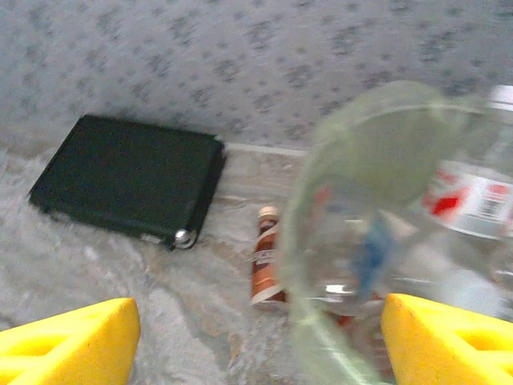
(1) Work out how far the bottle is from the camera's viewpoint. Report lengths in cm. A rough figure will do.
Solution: 45 cm
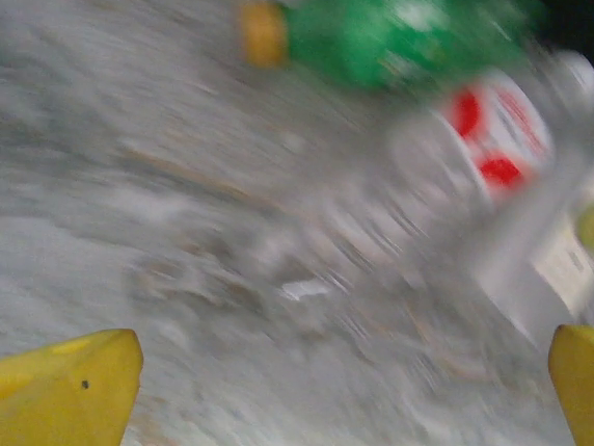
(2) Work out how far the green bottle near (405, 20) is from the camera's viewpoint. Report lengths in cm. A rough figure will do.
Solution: 19 cm
